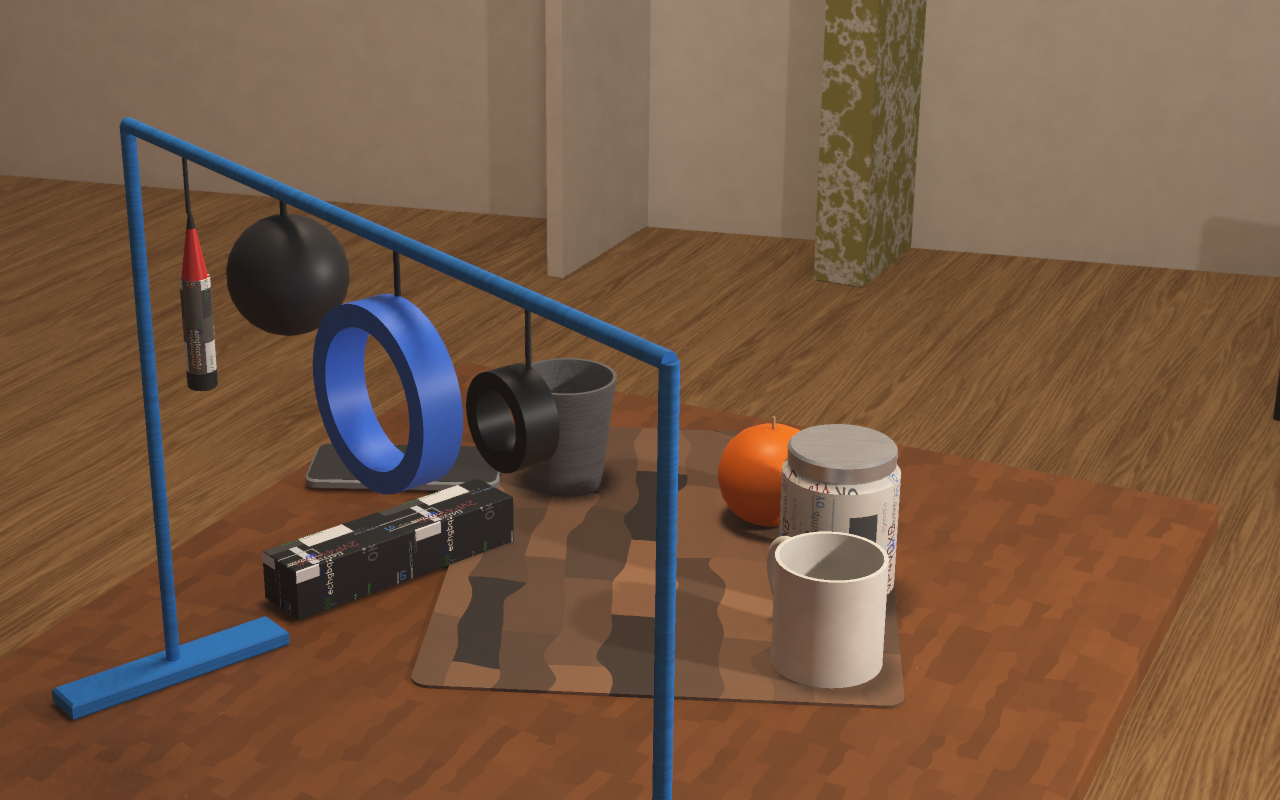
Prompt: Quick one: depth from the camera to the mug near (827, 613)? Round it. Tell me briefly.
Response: Depth: 135 cm.

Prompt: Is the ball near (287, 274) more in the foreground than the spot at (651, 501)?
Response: yes

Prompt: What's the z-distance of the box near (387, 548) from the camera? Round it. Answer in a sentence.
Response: Its depth is about 148 cm.

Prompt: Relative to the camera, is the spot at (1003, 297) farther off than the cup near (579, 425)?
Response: yes

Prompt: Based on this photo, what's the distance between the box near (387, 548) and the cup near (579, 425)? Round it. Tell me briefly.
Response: 21 cm or so.

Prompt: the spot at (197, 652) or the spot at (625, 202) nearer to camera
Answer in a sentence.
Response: The spot at (197, 652) is closest.

